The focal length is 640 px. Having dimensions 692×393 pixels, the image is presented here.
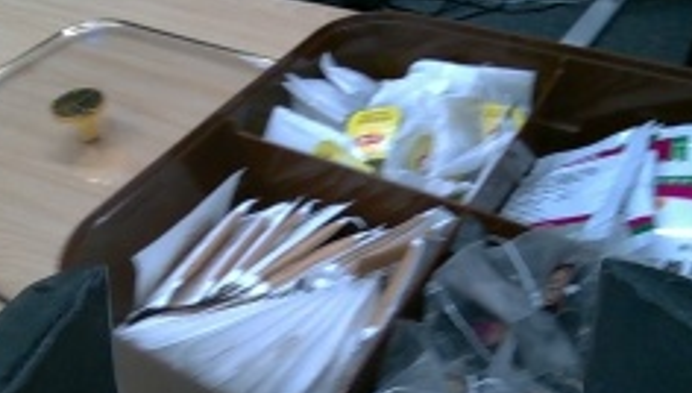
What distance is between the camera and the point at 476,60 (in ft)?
1.193

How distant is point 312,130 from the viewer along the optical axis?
1.043 feet

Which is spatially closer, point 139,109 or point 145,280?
point 145,280

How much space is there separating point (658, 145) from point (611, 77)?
0.049 meters

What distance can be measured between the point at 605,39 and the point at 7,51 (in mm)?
1634

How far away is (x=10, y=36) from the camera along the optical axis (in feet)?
1.706

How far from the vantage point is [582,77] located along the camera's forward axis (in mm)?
343

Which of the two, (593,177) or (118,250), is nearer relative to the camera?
(118,250)

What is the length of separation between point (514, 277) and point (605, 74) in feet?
0.508

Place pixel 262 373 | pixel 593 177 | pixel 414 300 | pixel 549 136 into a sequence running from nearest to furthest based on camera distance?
pixel 262 373 → pixel 414 300 → pixel 593 177 → pixel 549 136

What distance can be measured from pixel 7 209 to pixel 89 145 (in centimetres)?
6.8

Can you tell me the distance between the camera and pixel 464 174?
0.977ft

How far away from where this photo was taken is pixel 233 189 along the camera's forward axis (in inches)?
11.58

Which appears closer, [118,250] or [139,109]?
[118,250]

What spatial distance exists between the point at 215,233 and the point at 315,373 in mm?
94

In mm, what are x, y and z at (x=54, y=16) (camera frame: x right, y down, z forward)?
(-253, -156, 548)

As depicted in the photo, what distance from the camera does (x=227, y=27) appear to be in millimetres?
513

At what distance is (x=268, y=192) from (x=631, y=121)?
18.9 cm

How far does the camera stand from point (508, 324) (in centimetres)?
22.8

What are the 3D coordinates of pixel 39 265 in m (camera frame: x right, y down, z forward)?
(-0.159, 0.035, 0.317)

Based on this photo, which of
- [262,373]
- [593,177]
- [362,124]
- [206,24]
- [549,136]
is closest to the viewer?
[262,373]

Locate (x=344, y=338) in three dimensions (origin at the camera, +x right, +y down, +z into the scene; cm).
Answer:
(-0.1, 4.9, 21.5)

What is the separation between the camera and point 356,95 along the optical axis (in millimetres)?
349
